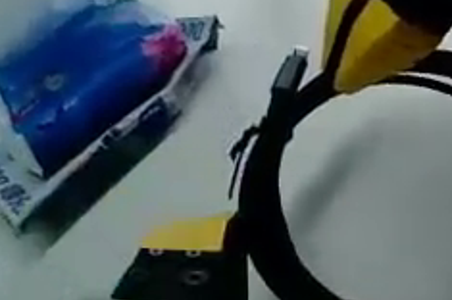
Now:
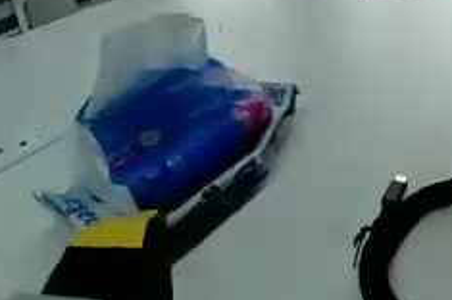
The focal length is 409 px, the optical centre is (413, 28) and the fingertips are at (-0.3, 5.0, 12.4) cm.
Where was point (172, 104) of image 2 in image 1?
[80, 45]
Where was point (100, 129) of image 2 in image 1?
[3, 78]
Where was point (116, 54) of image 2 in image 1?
out of view
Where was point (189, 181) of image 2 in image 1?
[90, 125]
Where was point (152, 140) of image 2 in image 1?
[58, 84]
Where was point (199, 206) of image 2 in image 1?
[99, 153]
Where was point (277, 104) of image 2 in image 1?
[195, 39]
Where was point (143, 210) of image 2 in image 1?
[39, 160]
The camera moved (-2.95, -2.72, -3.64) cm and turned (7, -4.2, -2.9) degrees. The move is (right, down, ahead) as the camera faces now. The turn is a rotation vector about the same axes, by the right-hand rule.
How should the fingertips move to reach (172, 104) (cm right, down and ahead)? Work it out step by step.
Match in image 1: (80, 45)
Lens distortion: too large to triangulate
Depth by eye ~ 23.4 cm
Right of the camera ~ -16.0 cm
Down from the camera ~ 5.0 cm
From the fingertips = (right, down, depth) - fingertips = (-16.0, 5.0, 23.4) - (-0.3, 5.0, 12.4) = (-15.7, 0.0, 11.0) cm
Would the fingertips close on that exact spot? no
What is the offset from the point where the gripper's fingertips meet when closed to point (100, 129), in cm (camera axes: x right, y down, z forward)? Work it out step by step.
Match in image 1: (3, 78)
Lens distortion: too large to triangulate
Depth by eye ~ 18.5 cm
Right of the camera ~ -18.6 cm
Down from the camera ~ 6.0 cm
From the fingertips = (right, down, depth) - fingertips = (-18.6, 6.0, 18.5) - (-0.3, 5.0, 12.4) = (-18.3, 1.0, 6.1) cm
Would the fingertips close on that exact spot? no
